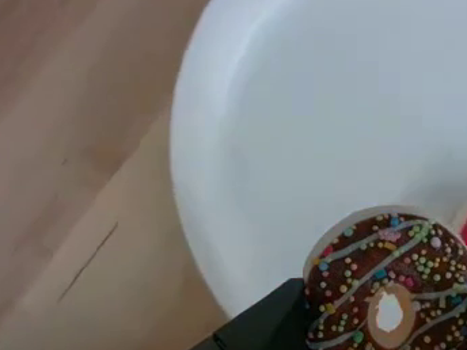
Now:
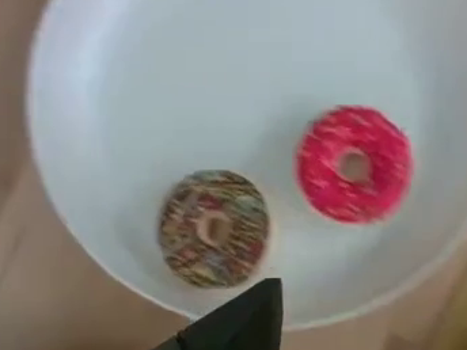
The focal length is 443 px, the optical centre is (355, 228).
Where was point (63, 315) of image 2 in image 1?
[142, 336]
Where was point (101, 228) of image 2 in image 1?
[219, 255]
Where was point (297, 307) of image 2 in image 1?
out of view
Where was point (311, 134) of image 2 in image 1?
out of view
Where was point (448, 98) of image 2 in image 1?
out of view
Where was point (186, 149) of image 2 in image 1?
[325, 182]
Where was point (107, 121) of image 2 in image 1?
[244, 127]
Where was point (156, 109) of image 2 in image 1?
[302, 127]
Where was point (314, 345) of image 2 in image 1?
out of view
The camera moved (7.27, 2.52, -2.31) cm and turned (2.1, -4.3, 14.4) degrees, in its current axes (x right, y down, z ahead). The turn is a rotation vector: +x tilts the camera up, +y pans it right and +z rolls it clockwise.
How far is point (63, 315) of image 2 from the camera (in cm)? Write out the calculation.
Same point in image 1: (142, 336)
Lens distortion: small
Without the rotation = (142, 336) rotated by (-2.1, 4.3, -14.4) degrees = (214, 394)
Disparity in x = 214 - 63 = 151 px
Pixels from centre = 214 - 355 = -141 px
Depth = (focal length * move right - pixels from centre * move ahead) / disparity = (443 * 7.27 - (-141) * (-2.31)) / 151 = (3220.61 - 325.71) / 151 = 2894.9 / 151 = 19.2 cm
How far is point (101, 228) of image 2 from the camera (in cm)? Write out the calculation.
Same point in image 1: (219, 255)
Lens distortion: small
Without the rotation = (219, 255) rotated by (-2.1, 4.3, -14.4) degrees = (267, 299)
Disparity in x = 267 - 101 = 166 px
Pixels from centre = 267 - 355 = -88 px
Depth = (focal length * move right - pixels from centre * move ahead) / disparity = (443 * 7.27 - (-88) * (-2.31)) / 166 = (3220.61 - 203.28) / 166 = 3017.33 / 166 = 18.2 cm
